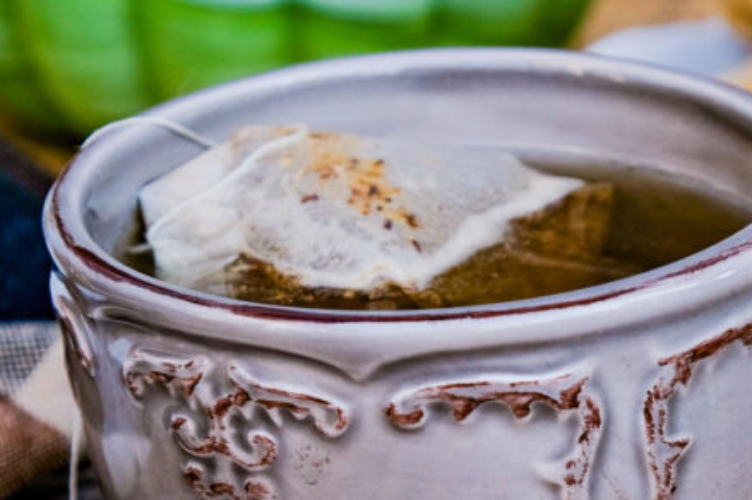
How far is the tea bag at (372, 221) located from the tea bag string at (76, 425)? 5.3cm
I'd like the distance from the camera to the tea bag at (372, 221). 33.8cm
